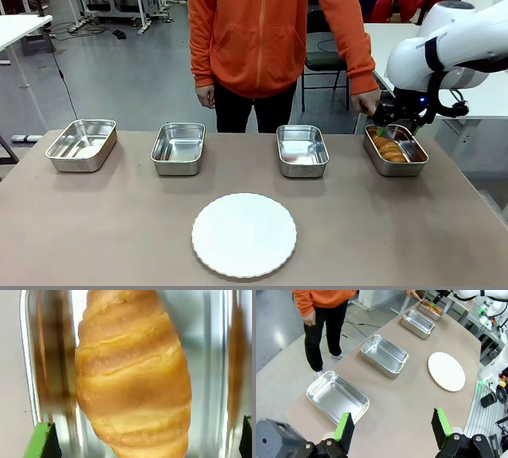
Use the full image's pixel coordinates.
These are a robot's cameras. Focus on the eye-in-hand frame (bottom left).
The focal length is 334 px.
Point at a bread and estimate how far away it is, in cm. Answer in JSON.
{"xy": [133, 366], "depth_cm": 17.3}
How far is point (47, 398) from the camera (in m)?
0.184
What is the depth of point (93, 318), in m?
0.178
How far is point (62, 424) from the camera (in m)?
0.205
